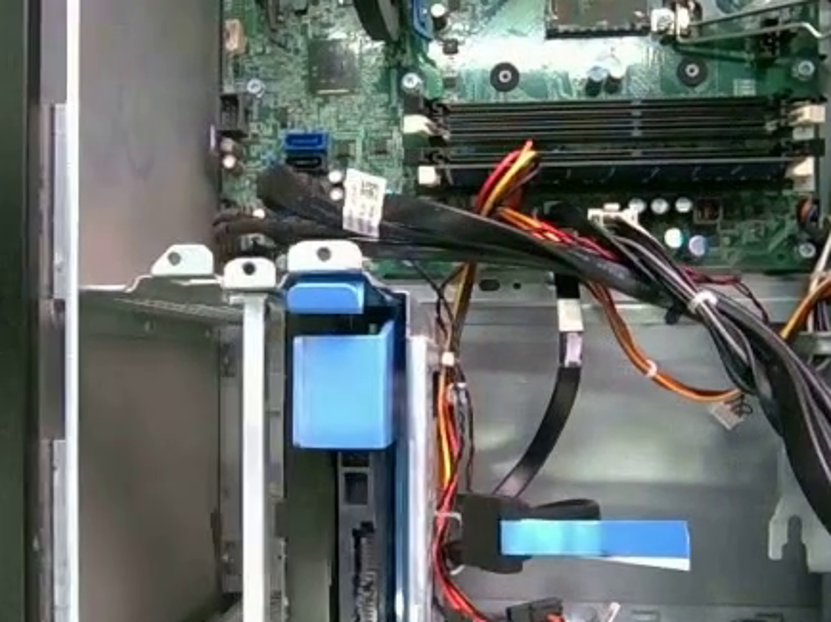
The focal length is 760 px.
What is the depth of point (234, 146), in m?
0.312
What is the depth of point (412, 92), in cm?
31.3
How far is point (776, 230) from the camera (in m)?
0.300
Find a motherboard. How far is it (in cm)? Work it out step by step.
Position in the image: (408, 39)
Edge pixels: (223, 86), (818, 86)
Span in pixels = 818 - 223 = 595 px
Actual span ≈ 24.2 cm
Depth = focal length * actual span / span in pixels = 760 * 24.2 / 595 = 30.9 cm
